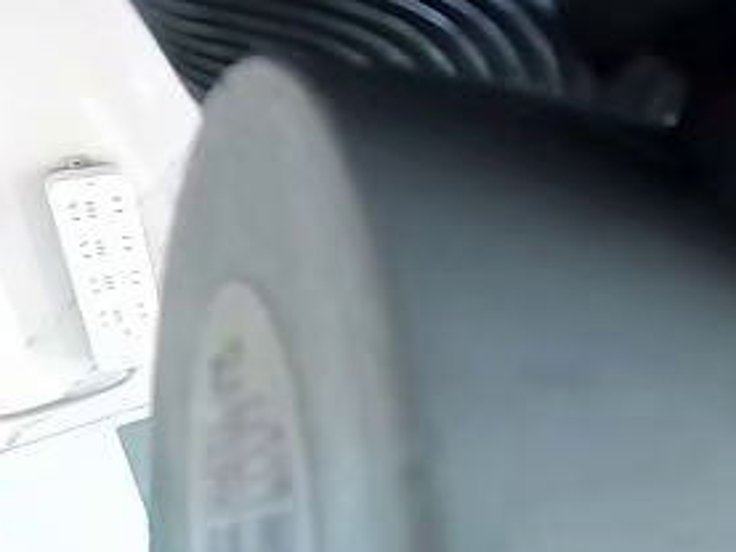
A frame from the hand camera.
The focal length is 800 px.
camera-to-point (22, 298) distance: 91.6 cm
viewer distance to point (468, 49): 8.3 cm
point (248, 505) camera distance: 7.4 cm
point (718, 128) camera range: 5.8 cm
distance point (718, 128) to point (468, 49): 3.2 cm
